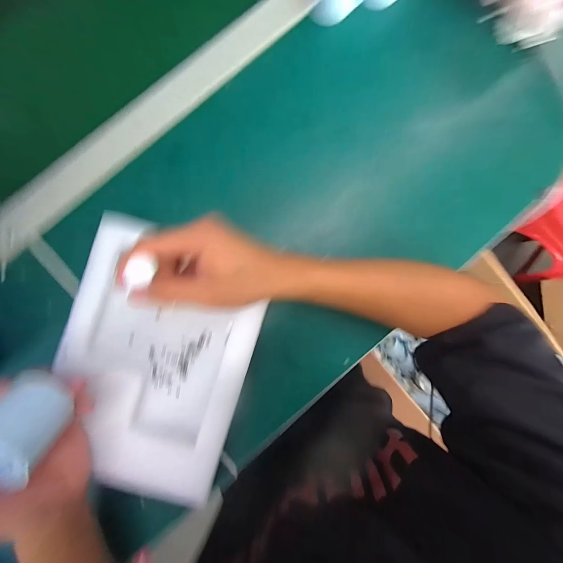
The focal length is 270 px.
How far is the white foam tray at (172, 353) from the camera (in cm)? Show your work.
Endpoints: (104, 214), (200, 506)
True size ≈ 32.5 cm
Size in pixels = sqrt((200 - 104)^2 + (506 - 214)^2) = 307 px
Distance = focal length * true size / size in pixels = 270 * 32.5 / 307 = 28.6 cm
